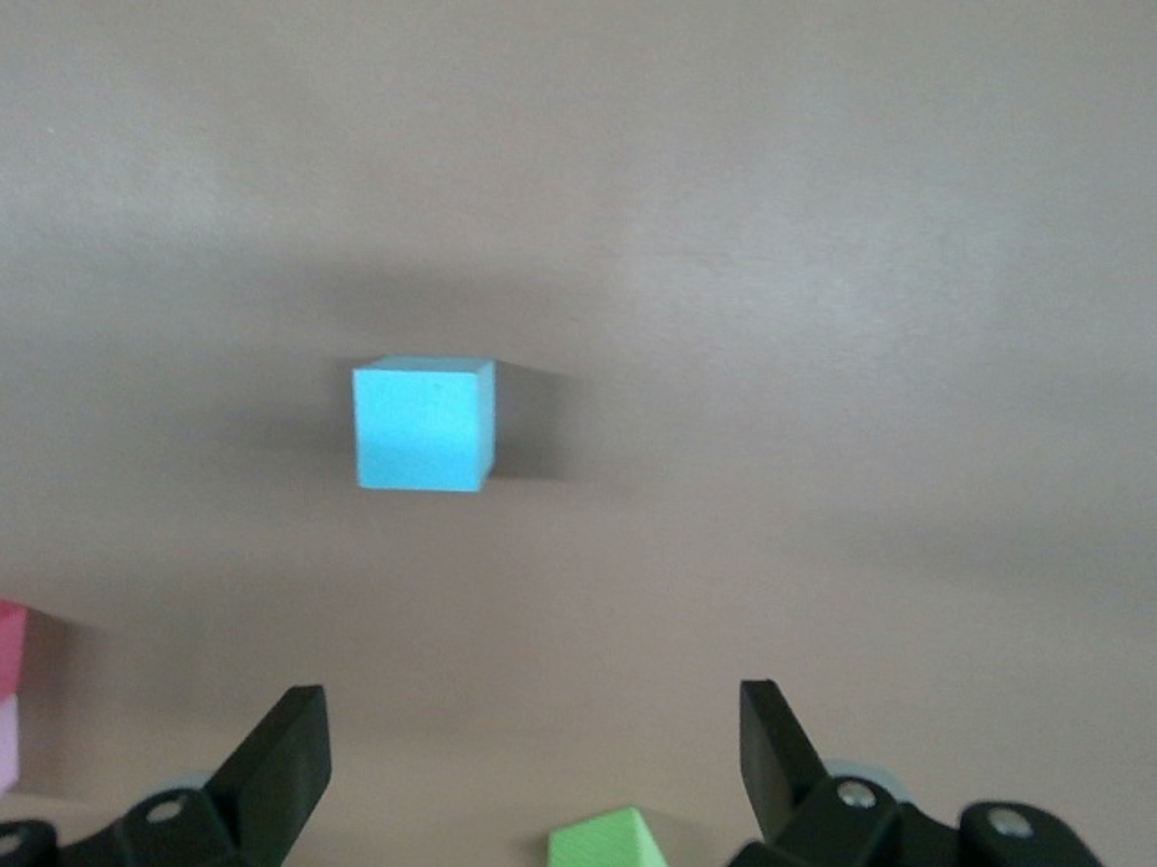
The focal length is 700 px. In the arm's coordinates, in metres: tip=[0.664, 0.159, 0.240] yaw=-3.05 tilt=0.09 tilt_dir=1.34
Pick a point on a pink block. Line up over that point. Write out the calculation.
Pink block: at (13, 615)
Going straight down, the gripper lands at: (571, 457)
Offset right in the picture ≈ -0.334 m
Offset up in the picture ≈ -0.094 m
Picture right, in the arm's axes = (cos(yaw), sin(yaw)) = (cos(-3.05), sin(-3.05)) = (-0.996, -0.091)
Picture up, in the arm's axes = (-sin(yaw), cos(yaw)) = (0.091, -0.996)
Move = offset right · picture right + offset up · picture up = -0.334 · (-0.996, -0.091) + (-0.094) · (0.091, -0.996) = (0.324, 0.124) m
Target = tip + move = (0.664, 0.159) + (0.324, 0.124) = (0.988, 0.283) m
Length of the move = √(0.324² + 0.124²) = 0.347 m
Lined up before the move (within 0.02 m)? 0.347 ≥ 0.02, so no
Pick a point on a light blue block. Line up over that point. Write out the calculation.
Light blue block: at (423, 407)
Going straight down, the gripper lands at: (571, 457)
Offset right in the picture ≈ -0.068 m
Offset up in the picture ≈ 0.039 m
Picture right, in the arm's axes = (cos(yaw), sin(yaw)) = (cos(-3.05), sin(-3.05)) = (-0.996, -0.091)
Picture up, in the arm's axes = (-sin(yaw), cos(yaw)) = (0.091, -0.996)
Move = offset right · picture right + offset up · picture up = -0.068 · (-0.996, -0.091) + 0.039 · (0.091, -0.996) = (0.071, -0.033) m
Target = tip + move = (0.664, 0.159) + (0.071, -0.033) = (0.735, 0.126) m
Length of the move = √(0.071² + (-0.033)²) = 0.078 m
Lined up before the move (within 0.02 m)? 0.078 ≥ 0.02, so no
